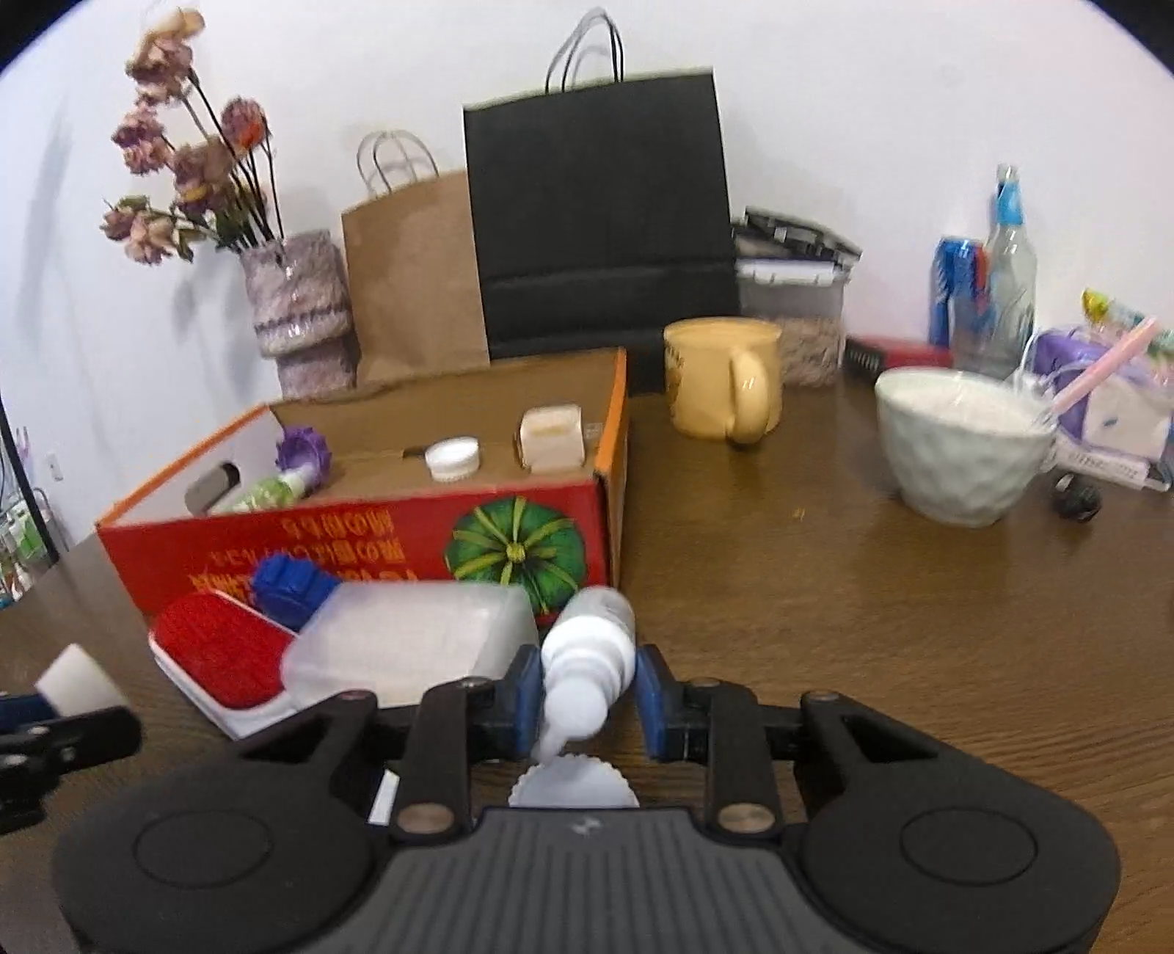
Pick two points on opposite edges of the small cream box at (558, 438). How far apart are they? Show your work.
Real span ≈ 4.5 cm
Edges: (518, 443), (583, 436)
Span in pixels = sqrt((583 - 518)^2 + (443 - 436)^2) = 65 px
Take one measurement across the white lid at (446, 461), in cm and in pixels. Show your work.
Real span ≈ 4.1 cm
Edges: (427, 466), (480, 453)
Span in pixels = sqrt((480 - 427)^2 + (466 - 453)^2) = 55 px
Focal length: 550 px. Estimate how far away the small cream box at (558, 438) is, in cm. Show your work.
Distance = focal length * real span / span in pixels = 550 * 4.5 / 65 = 38.1 cm
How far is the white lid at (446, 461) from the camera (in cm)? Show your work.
Distance = focal length * real span / span in pixels = 550 * 4.1 / 55 = 41.0 cm
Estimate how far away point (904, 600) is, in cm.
22.3
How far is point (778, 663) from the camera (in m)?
0.204
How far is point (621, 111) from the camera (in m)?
0.395
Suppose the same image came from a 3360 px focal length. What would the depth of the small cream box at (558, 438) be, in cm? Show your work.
Distance = focal length * real span / span in pixels = 3360 * 4.5 / 65 = 232.6 cm
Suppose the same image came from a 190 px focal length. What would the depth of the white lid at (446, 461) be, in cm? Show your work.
Distance = focal length * real span / span in pixels = 190 * 4.1 / 55 = 14.2 cm
